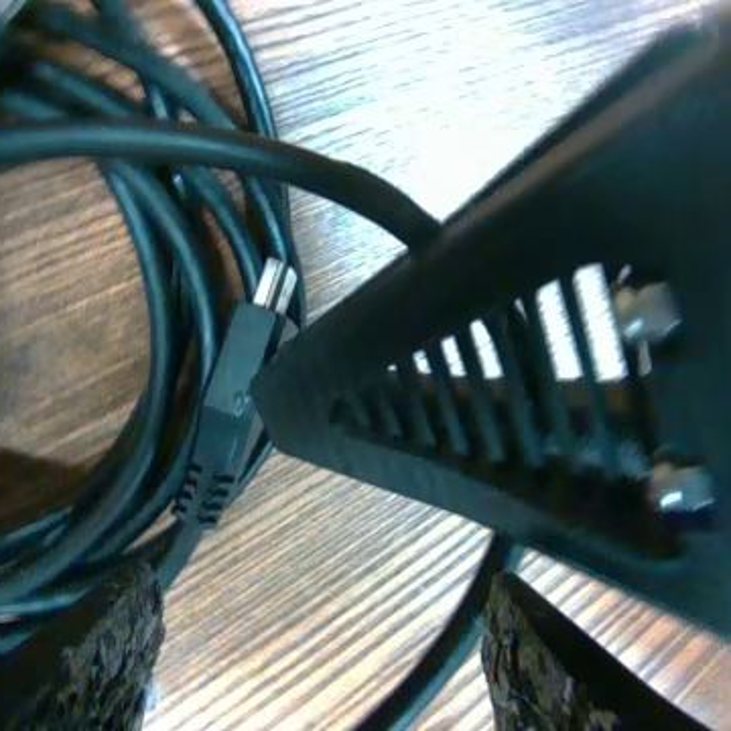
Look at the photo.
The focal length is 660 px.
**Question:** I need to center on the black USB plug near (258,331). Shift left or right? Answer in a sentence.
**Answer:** Aligning the TCP with the black USB plug near (258,331) requires a shift to the left.

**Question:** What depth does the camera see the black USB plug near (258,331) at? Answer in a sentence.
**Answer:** Looking through the camera, the black USB plug near (258,331) is about 11.7 centimetres away.

